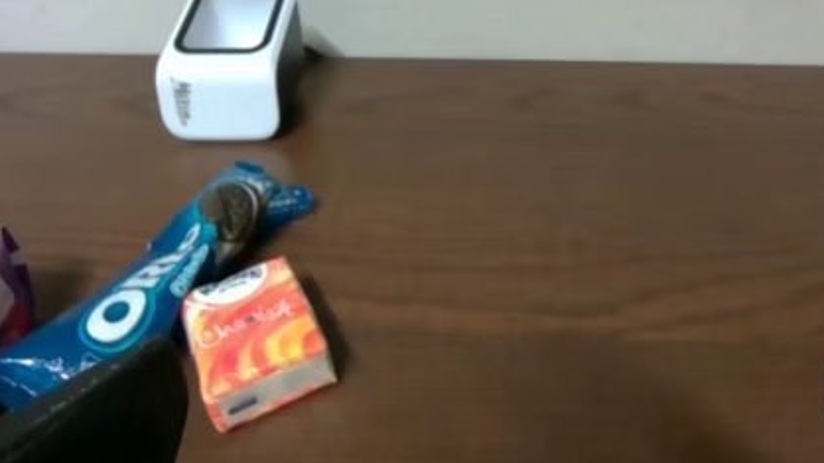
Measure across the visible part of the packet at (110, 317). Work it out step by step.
Actual size ≈ 17.2 cm
Endpoints: (1, 403), (281, 185)
Size in pixels = √((281 − 1)² + (403 − 185)²) = 355 px
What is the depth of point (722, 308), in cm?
33.1
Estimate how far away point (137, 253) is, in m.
0.369
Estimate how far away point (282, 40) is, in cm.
47.3
